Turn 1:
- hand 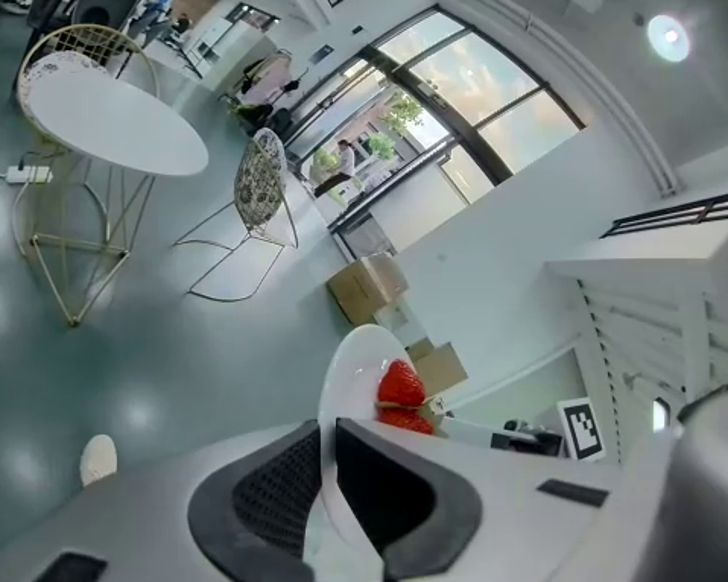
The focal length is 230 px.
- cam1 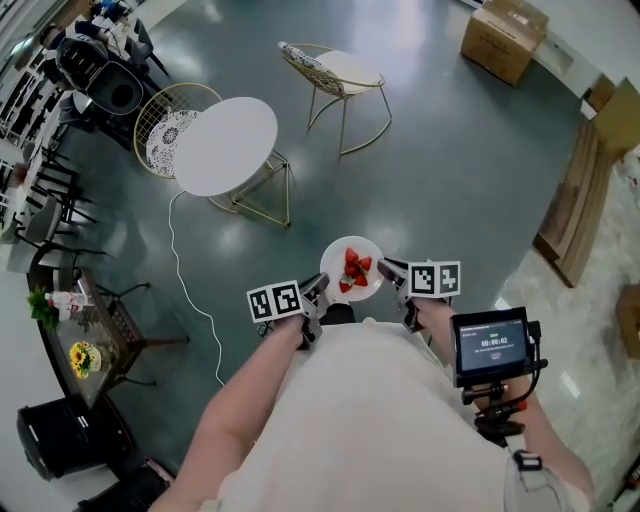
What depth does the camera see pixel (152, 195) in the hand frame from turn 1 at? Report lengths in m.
0.99
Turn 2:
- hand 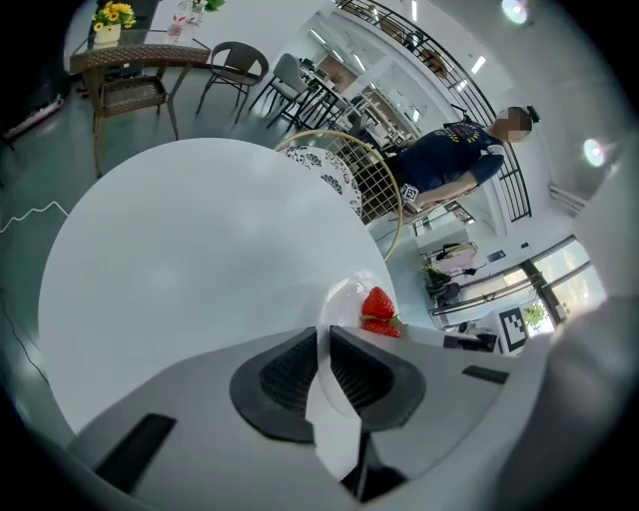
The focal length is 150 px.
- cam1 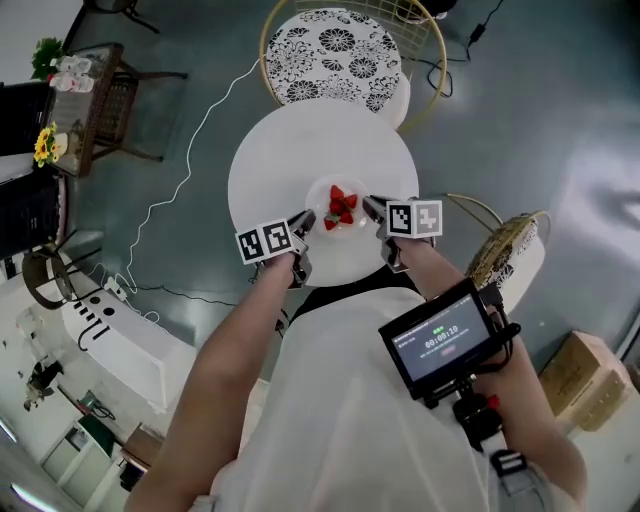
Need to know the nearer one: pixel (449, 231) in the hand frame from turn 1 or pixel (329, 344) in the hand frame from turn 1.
pixel (329, 344) in the hand frame from turn 1
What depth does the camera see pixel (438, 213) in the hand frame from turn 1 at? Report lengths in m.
3.39
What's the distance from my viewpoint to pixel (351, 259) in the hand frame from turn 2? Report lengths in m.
0.26
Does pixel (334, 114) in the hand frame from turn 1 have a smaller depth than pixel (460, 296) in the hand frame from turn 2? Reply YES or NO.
NO.
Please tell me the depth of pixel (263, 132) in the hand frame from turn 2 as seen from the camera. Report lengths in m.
1.42
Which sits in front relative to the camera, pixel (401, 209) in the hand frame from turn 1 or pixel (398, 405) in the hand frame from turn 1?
pixel (398, 405) in the hand frame from turn 1
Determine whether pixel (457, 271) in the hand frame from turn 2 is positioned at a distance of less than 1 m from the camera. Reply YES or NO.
NO.
